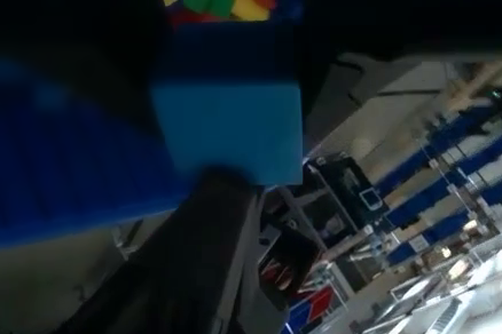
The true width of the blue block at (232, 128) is 0.03 m.
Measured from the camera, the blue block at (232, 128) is 0.08 m away.
